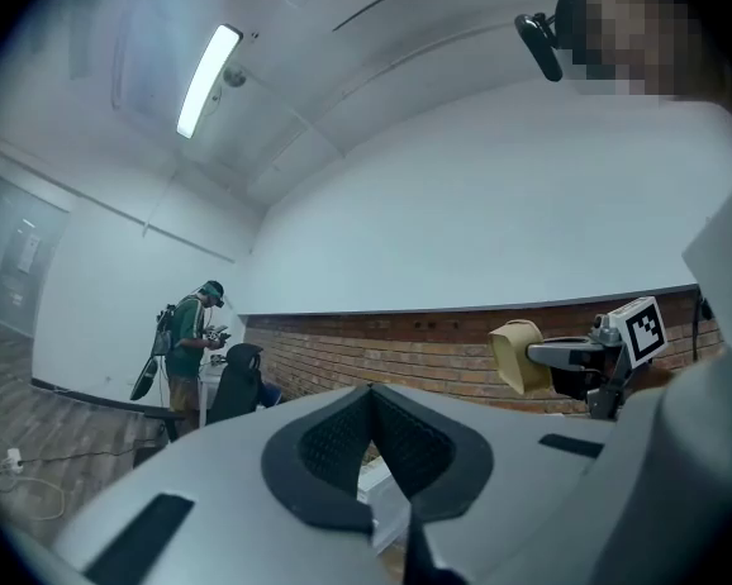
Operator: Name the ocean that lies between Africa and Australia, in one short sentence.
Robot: The Indian Ocean lies between Africa and Australia.
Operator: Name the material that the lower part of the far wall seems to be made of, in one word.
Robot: Brick
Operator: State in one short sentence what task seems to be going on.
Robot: A gripper on the right seems to be holding or moving a yellowish, cup-like object.
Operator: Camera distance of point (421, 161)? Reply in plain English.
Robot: About 1.111m.
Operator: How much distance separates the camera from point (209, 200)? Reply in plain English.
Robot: About 2.041m.
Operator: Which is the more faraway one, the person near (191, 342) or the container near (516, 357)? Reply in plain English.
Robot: The farther one is the person.
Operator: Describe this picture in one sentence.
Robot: A wide-angle view over a pale gripper with dark jaws shows a room with white upper walls, a brick lower section, a person standing in the background, and another gripper holding a yellowish object on the right.
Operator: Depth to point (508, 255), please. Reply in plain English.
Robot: Roughly 0.673m from the viewpoint.
